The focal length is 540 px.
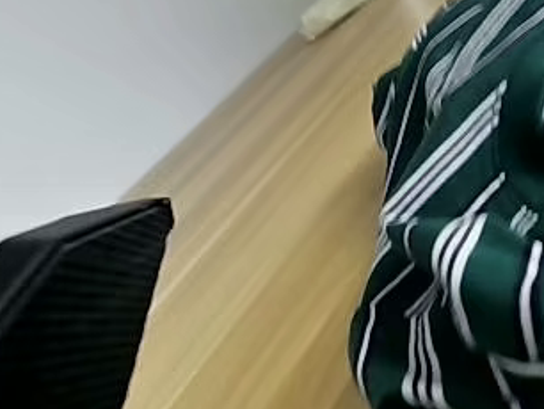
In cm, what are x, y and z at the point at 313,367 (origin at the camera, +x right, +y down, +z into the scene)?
(1.8, 6.9, 23.6)

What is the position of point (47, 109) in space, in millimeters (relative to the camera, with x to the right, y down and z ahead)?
(-277, -121, 711)

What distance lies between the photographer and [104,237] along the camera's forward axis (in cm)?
8.2

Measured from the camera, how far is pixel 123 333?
3.50 inches

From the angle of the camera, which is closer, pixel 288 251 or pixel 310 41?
pixel 288 251

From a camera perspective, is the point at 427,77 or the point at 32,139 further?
the point at 32,139

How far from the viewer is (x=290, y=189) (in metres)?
0.412

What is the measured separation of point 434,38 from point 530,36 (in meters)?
0.061

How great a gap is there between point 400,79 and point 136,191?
1.771 feet

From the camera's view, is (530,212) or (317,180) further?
(317,180)

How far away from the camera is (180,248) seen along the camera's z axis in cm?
48.2

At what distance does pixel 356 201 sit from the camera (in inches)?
12.73

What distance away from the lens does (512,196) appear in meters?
0.171

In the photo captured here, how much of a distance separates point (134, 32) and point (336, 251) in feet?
1.963

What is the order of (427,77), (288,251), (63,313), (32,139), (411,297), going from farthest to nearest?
(32,139) > (288,251) > (427,77) > (411,297) > (63,313)

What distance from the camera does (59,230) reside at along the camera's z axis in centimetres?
7.8

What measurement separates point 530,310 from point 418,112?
159 millimetres

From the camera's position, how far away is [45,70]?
713 millimetres

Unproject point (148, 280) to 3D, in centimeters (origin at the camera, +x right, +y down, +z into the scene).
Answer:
(-2.1, 1.3, 9.8)

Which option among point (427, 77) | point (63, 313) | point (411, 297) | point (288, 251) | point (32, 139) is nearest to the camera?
point (63, 313)

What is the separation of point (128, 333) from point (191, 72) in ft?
2.510

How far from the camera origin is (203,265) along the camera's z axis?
41.2 centimetres

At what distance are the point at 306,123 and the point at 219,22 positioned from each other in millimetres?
413
